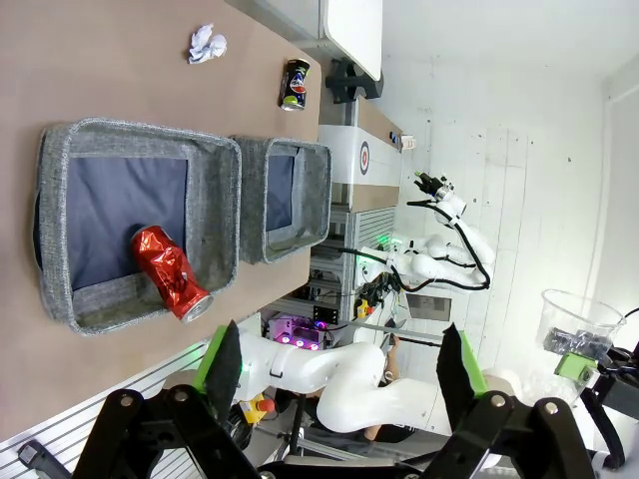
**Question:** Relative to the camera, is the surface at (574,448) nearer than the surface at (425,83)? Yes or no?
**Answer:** Yes.

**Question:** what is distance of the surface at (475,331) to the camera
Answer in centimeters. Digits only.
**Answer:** 359.0

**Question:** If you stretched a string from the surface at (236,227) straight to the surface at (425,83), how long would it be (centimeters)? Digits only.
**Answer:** 353.6

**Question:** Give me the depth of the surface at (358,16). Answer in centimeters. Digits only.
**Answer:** 114.6

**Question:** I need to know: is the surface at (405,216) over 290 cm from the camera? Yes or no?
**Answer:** Yes.

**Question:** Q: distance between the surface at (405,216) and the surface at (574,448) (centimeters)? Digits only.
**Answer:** 374.1

